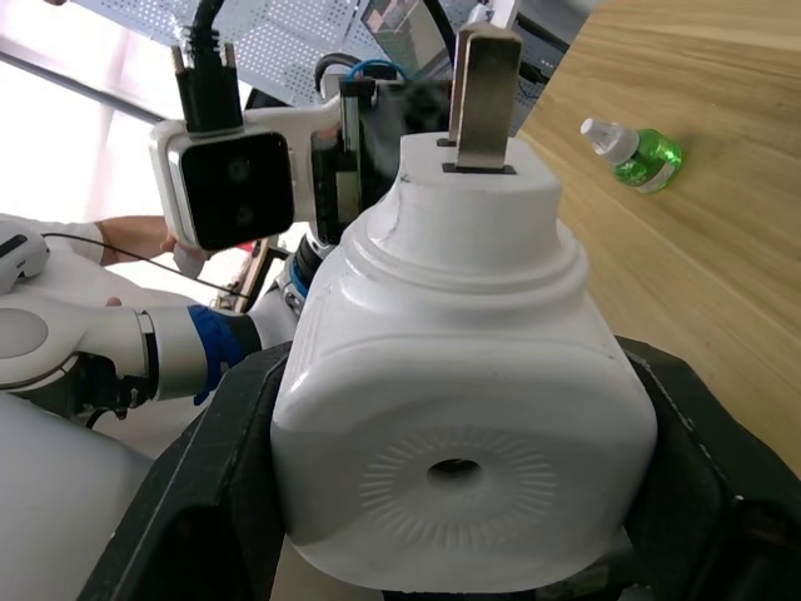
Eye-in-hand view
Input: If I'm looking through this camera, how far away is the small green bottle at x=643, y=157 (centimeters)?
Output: about 38.0 centimeters
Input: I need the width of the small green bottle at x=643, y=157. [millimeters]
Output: about 38 millimeters
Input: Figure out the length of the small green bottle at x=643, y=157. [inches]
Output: about 3.3 inches
